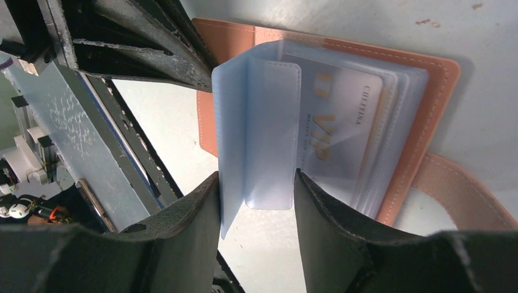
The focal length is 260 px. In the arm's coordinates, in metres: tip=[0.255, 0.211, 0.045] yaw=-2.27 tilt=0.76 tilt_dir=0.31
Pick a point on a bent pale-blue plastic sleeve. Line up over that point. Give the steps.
Bent pale-blue plastic sleeve: at (268, 128)
Spot straight below the gripper: (258, 176)
Offset right in the picture: about 0.003 m
Offset up in the picture: about 0.030 m
Picture right, in the arm's axes = (cos(yaw), sin(yaw)) = (cos(-2.27), sin(-2.27)) = (-0.644, -0.765)
Picture up, in the arm's axes = (-sin(yaw), cos(yaw)) = (0.765, -0.644)
Move = offset right * picture right + offset up * picture up = 0.003 * (-0.644, -0.765) + 0.030 * (0.765, -0.644) = (0.021, -0.022) m
Goal = tip + move = (0.255, 0.211) + (0.021, -0.022) = (0.276, 0.189) m
Length of the move = sqrt(0.021^2 + (-0.022)^2) = 0.030 m
Lined up to begin with (within 0.02 m)? 0.030 >= 0.02, so no
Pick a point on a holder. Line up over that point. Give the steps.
Holder: at (436, 91)
Spot straight below the gripper: (258, 176)
Offset right in the picture: about 0.068 m
Offset up in the picture: about 0.056 m
Picture right, in the arm's axes = (cos(yaw), sin(yaw)) = (cos(-2.27), sin(-2.27)) = (-0.644, -0.765)
Picture up, in the arm's axes = (-sin(yaw), cos(yaw)) = (0.765, -0.644)
Move = offset right * picture right + offset up * picture up = 0.068 * (-0.644, -0.765) + 0.056 * (0.765, -0.644) = (-0.001, -0.088) m
Goal = tip + move = (0.255, 0.211) + (-0.001, -0.088) = (0.254, 0.123) m
Length of the move = sqrt((-0.001)^2 + (-0.088)^2) = 0.088 m
Lined up to begin with (within 0.02 m)? 0.088 >= 0.02, so no
